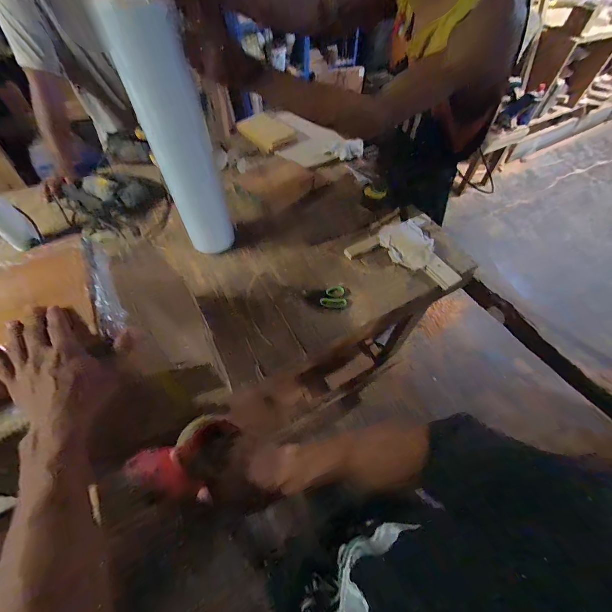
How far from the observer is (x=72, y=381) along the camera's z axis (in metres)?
0.324

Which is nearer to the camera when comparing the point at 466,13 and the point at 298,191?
the point at 466,13

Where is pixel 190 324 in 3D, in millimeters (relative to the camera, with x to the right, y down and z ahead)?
(-213, 34, 537)

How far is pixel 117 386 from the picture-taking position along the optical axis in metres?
0.353

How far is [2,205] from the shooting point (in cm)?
71.4

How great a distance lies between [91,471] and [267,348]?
0.409 meters

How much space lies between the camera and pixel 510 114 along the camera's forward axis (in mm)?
1890

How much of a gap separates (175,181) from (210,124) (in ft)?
1.633

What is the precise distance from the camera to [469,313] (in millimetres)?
765

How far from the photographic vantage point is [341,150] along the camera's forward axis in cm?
105.9

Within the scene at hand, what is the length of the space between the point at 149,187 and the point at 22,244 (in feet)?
1.207

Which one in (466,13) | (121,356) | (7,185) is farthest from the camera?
(7,185)

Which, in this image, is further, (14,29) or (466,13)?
(14,29)

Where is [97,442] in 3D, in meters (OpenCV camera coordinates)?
(-0.224, 0.146, 0.311)

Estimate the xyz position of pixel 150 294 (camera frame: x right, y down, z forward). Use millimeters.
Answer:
(-267, -20, 501)

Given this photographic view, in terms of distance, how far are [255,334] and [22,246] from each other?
657mm

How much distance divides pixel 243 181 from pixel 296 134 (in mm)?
352

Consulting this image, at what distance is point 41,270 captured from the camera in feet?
1.454

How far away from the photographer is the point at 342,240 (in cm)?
84.8

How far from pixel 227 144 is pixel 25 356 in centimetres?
95.0

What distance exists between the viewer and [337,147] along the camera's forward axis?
3.468ft

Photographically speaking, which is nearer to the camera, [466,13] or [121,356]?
[121,356]

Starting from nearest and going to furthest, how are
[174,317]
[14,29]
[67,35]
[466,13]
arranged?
[174,317] < [466,13] < [14,29] < [67,35]
